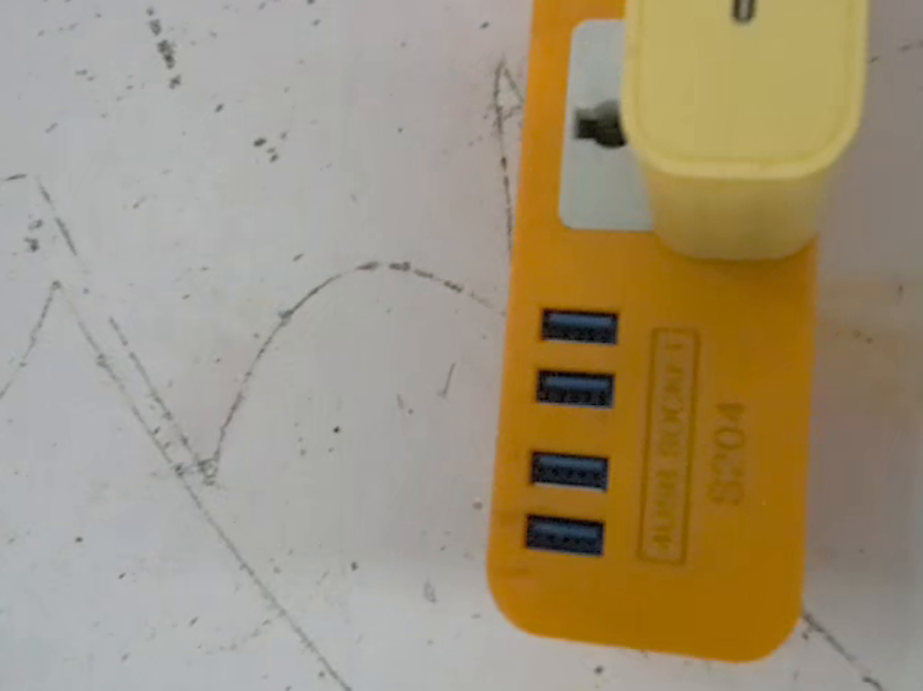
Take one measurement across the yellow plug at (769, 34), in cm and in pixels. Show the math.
True size ≈ 2.8 cm
Endpoints: (624, 26), (867, 40)
Size in pixels = √((867 - 624)² + (40 - 26)²) = 243 px
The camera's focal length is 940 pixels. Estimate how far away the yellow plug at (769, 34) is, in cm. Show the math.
Depth = focal length × true size / size in pixels = 940 × 2.8 / 243 = 10.8 cm
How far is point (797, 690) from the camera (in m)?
0.167
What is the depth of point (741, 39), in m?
0.109
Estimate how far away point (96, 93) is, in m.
0.213
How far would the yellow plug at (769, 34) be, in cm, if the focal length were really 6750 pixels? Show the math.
Depth = focal length × true size / size in pixels = 6750 × 2.8 / 243 = 77.8 cm
